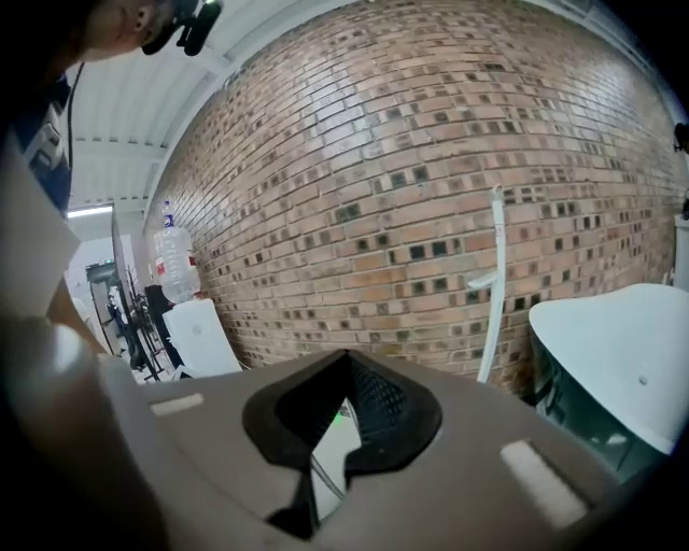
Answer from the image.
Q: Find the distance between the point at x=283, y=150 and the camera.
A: 56.2cm.
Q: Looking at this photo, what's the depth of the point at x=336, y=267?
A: 60.2cm.
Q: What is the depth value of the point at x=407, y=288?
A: 53.1cm.
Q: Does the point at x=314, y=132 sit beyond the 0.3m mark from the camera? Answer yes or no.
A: Yes.
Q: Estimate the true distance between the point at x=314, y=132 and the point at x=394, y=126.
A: 29.9cm.
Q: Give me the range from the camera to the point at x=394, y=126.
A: 41.7cm.
